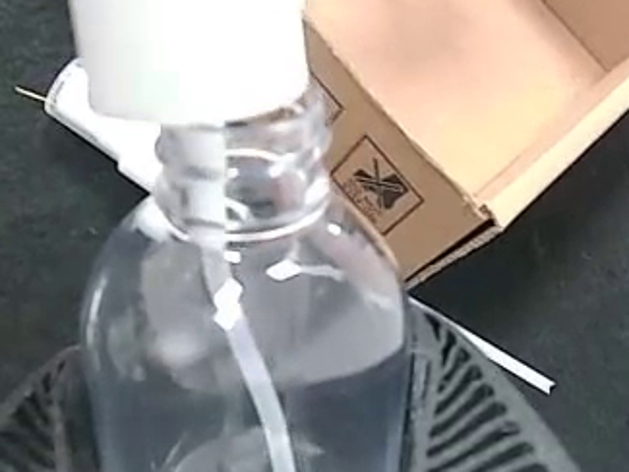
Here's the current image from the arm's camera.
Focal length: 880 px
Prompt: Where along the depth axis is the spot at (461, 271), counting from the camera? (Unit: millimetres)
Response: 265 millimetres.

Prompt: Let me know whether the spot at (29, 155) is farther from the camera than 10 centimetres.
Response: Yep.

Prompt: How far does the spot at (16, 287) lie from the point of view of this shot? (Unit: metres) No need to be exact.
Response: 0.21 metres.

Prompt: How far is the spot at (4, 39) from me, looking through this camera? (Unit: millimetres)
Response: 234 millimetres.

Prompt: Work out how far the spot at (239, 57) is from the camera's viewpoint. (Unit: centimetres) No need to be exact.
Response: 9 centimetres.

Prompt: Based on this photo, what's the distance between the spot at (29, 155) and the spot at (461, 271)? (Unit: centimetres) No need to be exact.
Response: 13 centimetres.

